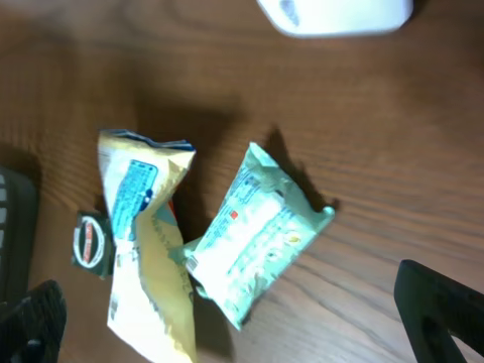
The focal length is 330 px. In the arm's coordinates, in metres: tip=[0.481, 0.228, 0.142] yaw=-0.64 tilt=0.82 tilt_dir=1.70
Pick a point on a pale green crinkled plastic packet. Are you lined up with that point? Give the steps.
Pale green crinkled plastic packet: at (265, 227)
Where the gripper would land if it went straight down: (354, 256)
Gap right in the image: about -0.049 m
Gap up in the image: about 0.019 m
Image right, in the arm's axes = (cos(yaw), sin(yaw)) = (cos(-0.64), sin(-0.64)) = (0.802, -0.597)
Image up, in the arm's axes = (-sin(yaw), cos(yaw)) = (0.597, 0.802)
Move = gap right * image right + gap up * image up = -0.049 * (0.802, -0.597) + 0.019 * (0.597, 0.802) = (-0.028, 0.044) m
Goal = tip + move = (0.481, 0.228) + (-0.028, 0.044) = (0.453, 0.272) m
Distance to move = sqrt((-0.028)^2 + 0.044^2) = 0.052 m
Lined up (within 0.02 m)? 0.052 >= 0.02, so no
